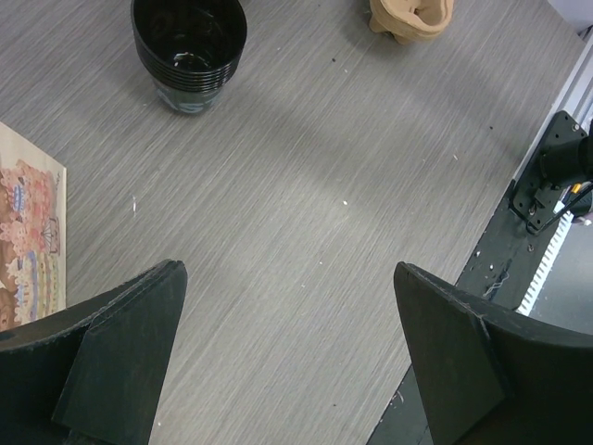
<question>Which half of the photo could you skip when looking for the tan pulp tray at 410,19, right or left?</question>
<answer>Left</answer>
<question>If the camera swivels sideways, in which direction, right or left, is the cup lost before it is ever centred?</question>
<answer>Right</answer>
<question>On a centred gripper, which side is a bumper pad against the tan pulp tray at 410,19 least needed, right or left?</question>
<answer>Left</answer>
